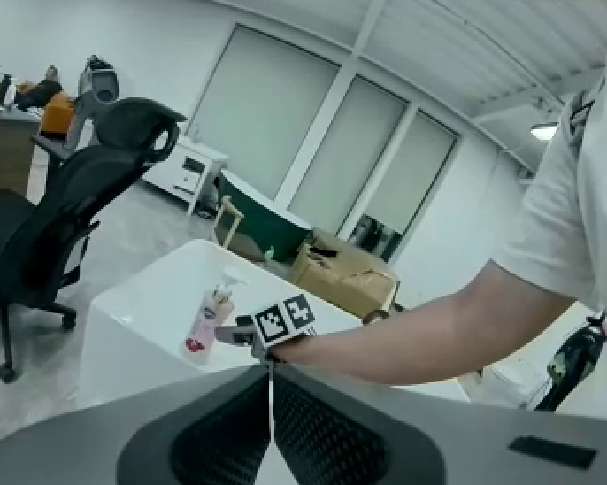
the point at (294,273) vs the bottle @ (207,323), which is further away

The point at (294,273) is the more distant one.

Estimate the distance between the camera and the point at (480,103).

About 2.80 meters.

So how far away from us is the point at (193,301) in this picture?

Its depth is about 0.76 meters.

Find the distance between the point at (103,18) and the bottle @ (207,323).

roughly 4.91 meters

